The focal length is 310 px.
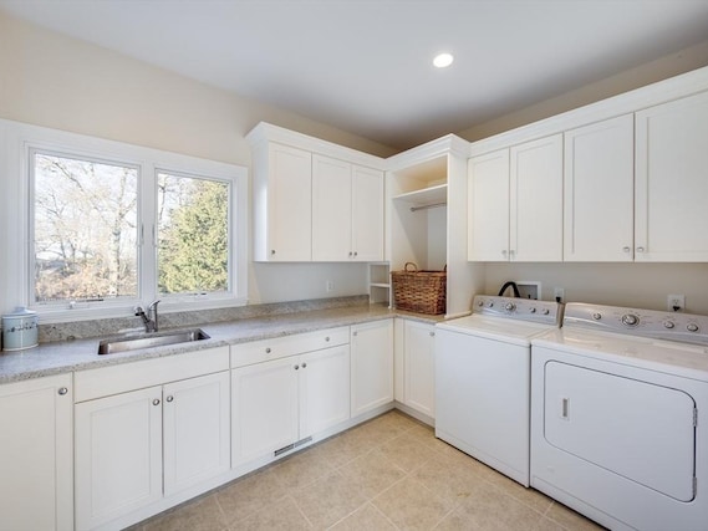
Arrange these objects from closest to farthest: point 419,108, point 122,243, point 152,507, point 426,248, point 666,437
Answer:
point 666,437, point 152,507, point 122,243, point 419,108, point 426,248

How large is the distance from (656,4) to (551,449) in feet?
8.12

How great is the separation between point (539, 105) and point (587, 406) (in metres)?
2.34

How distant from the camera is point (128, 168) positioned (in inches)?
84.5

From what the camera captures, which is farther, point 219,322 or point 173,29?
point 219,322

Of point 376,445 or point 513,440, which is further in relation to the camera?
point 376,445

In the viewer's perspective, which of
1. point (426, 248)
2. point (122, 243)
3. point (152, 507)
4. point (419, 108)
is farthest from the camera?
point (426, 248)

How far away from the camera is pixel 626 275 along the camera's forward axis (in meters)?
2.13

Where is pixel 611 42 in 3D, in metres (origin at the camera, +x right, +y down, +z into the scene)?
(1.60, -1.38, 1.89)

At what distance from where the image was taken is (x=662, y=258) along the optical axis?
1.74m

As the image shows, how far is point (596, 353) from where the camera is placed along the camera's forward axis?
1.61 metres

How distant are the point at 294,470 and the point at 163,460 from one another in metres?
0.79

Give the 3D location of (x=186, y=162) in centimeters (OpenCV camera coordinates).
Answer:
(-123, -76, 230)

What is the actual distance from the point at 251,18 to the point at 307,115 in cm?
113

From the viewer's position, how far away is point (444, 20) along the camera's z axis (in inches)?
68.8

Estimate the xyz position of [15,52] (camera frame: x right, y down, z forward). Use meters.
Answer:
(-1.92, -1.21, 1.79)

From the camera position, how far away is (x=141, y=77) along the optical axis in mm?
2152

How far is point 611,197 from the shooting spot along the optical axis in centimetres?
192

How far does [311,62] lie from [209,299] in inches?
74.0

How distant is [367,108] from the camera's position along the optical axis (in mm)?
2761

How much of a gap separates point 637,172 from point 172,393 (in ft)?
9.72

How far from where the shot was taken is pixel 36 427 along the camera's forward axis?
139cm

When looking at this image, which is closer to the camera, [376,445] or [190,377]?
[190,377]
